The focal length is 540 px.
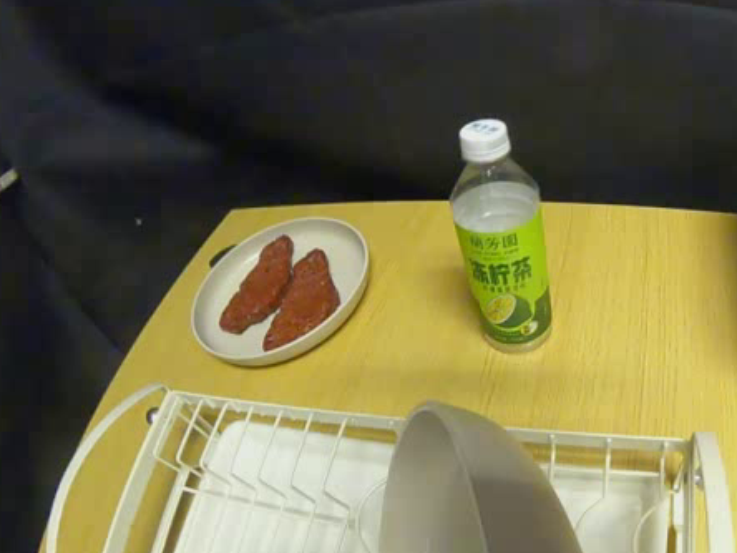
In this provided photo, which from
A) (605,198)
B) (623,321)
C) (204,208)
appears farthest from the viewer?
(204,208)

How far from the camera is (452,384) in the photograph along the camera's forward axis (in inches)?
16.81

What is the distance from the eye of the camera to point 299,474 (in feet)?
1.289

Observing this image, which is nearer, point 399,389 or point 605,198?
point 399,389

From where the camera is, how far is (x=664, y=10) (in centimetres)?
41.8

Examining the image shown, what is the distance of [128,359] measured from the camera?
603 millimetres

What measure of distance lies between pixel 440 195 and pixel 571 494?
468mm

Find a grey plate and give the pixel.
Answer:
[477,540]

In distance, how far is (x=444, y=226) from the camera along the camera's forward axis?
1.909ft

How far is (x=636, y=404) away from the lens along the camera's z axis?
0.356 meters

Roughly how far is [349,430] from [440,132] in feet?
1.298

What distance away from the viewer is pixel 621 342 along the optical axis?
0.402 m

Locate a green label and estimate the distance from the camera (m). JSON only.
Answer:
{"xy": [500, 248], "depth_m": 0.352}

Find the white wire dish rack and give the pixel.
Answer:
[163,520]

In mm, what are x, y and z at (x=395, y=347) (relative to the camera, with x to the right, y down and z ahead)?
(23, 71, 474)

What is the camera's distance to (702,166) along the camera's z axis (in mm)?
526

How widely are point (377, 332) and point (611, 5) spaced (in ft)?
1.391

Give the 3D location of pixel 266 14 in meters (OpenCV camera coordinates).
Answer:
(-0.149, -0.341, 0.552)

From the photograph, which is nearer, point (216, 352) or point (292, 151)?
point (216, 352)

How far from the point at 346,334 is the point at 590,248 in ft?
0.822
